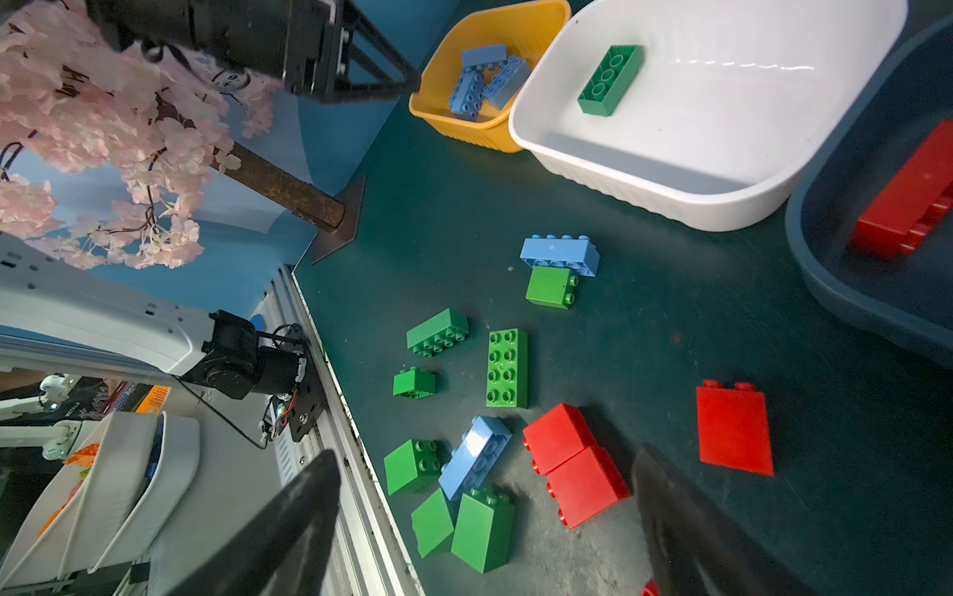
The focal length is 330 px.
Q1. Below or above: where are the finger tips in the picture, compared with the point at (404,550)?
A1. above

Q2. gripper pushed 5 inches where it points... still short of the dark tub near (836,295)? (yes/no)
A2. no

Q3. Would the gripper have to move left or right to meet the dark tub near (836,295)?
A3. right

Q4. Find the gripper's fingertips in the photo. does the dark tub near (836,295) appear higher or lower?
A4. higher

